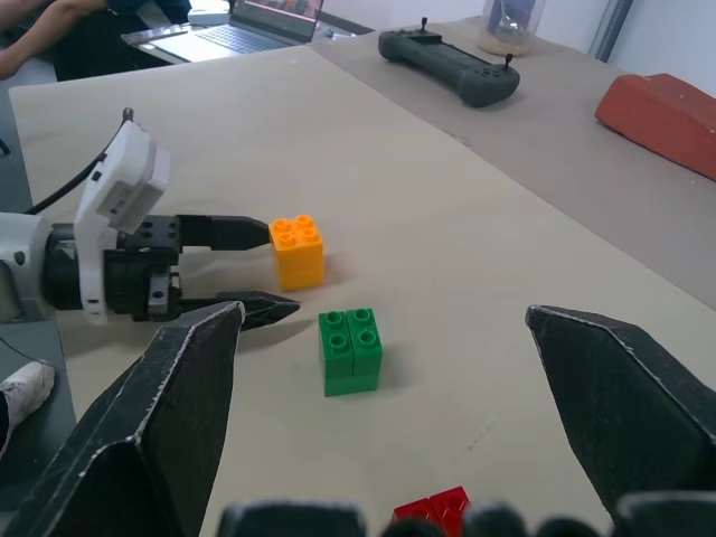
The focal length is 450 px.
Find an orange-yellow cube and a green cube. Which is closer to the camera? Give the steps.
Orange-yellow cube: at (297, 241), depth: about 28.6 cm
Green cube: at (361, 321), depth: about 23.9 cm
Comparison: 23.9 < 28.6
Answer: green cube
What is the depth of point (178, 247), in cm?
25.8
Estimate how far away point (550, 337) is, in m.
0.09
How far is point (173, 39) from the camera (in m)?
1.07
